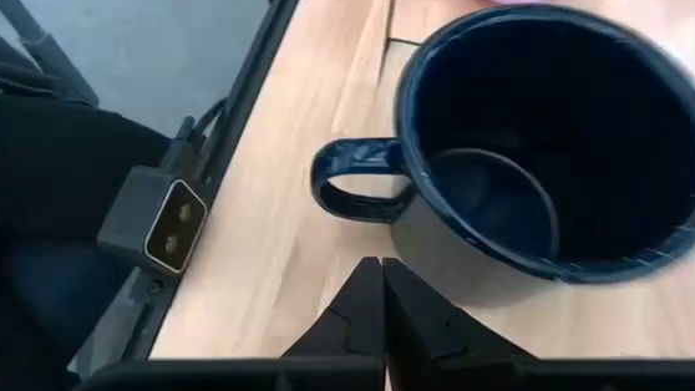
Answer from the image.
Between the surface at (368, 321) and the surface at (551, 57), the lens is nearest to the surface at (368, 321).
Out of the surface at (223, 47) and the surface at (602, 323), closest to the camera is the surface at (602, 323).
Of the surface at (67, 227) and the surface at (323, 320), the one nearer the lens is the surface at (323, 320).
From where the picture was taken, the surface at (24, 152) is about forty-eight centimetres away.
